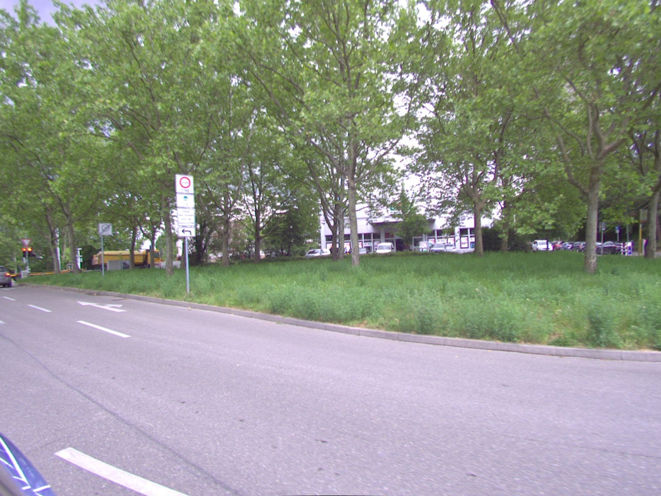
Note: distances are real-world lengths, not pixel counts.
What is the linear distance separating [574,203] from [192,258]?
137ft

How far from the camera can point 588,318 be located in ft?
21.2

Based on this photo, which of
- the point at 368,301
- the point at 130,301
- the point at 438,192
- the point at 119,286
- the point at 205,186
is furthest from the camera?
the point at 438,192

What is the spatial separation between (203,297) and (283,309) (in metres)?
4.45

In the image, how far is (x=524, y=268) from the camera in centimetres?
1536

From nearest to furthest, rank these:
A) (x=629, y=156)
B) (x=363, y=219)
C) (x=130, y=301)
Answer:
(x=130, y=301)
(x=629, y=156)
(x=363, y=219)

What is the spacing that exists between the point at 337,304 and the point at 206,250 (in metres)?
46.5

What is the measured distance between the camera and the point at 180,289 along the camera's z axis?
48.9ft

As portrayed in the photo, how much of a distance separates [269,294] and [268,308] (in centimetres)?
124

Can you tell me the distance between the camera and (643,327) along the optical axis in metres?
6.25

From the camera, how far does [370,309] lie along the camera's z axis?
8.12 m

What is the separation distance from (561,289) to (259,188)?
36.9 m

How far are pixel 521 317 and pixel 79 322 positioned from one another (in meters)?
9.30

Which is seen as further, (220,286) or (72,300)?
(72,300)

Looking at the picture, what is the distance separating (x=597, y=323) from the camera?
5.86m

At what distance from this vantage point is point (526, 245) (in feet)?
127

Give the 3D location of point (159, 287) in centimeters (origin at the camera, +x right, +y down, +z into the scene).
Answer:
(-682, 153, 1652)

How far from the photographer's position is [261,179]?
43816 millimetres

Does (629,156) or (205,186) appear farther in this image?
(629,156)

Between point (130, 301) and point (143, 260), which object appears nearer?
point (130, 301)

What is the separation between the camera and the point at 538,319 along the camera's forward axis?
6077 mm

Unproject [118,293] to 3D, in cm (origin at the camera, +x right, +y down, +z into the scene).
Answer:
(-821, 172, 1608)

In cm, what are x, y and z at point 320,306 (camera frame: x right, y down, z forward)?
(-20, 113, 817)
